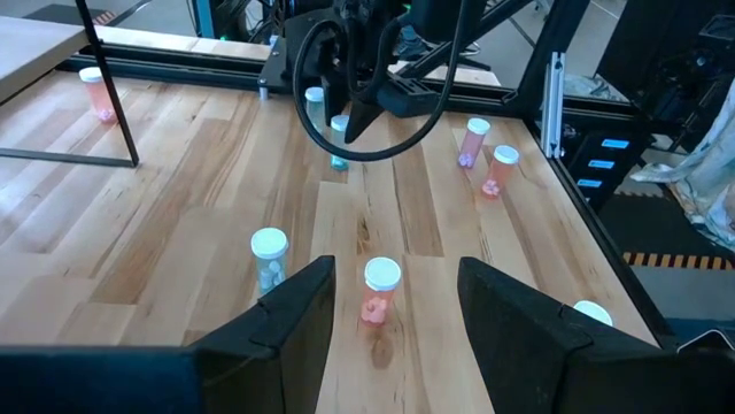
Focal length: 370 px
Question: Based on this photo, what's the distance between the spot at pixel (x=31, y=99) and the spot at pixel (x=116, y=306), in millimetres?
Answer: 375 millimetres.

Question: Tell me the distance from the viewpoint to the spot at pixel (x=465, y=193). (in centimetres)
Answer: 44.8 centimetres.

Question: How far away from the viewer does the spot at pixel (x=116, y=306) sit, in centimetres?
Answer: 29.2 centimetres.

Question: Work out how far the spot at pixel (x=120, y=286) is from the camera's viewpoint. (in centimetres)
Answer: 30.5 centimetres.

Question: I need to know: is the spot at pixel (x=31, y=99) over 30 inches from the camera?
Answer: No.

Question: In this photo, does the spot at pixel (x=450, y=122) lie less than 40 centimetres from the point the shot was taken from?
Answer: No.

